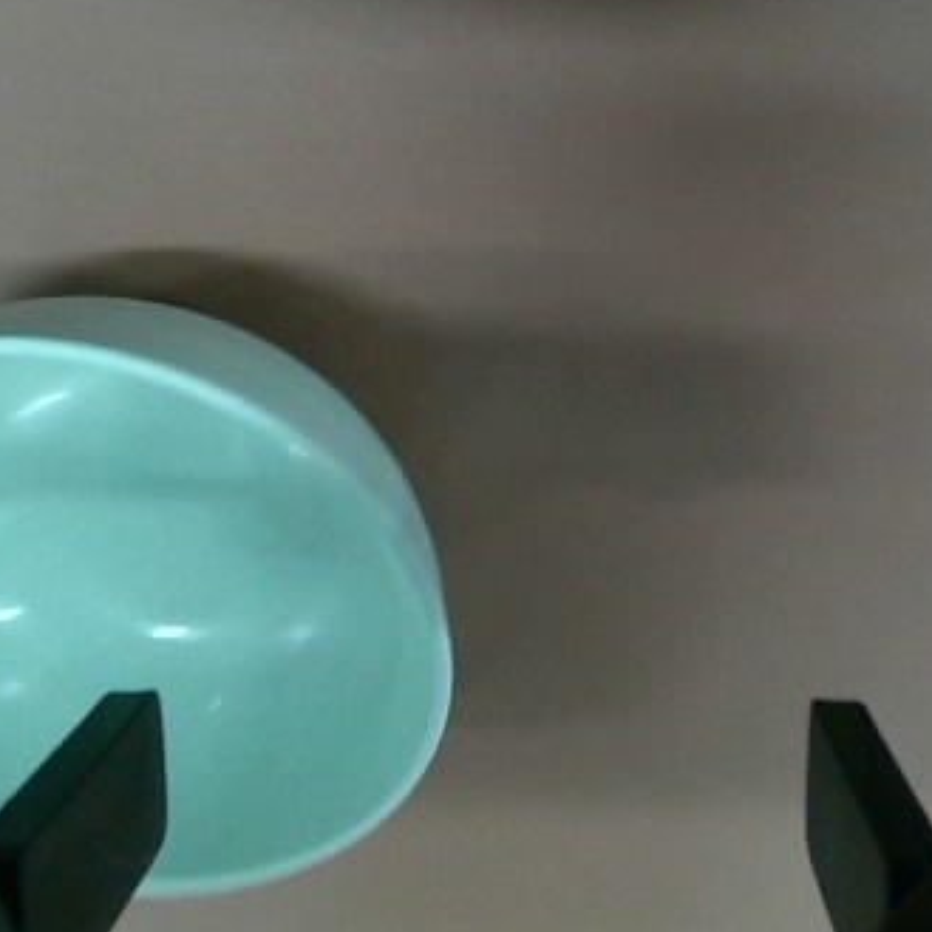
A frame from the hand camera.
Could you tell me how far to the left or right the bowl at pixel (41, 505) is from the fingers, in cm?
10.4 to the left

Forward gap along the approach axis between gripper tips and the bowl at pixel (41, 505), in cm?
7.8

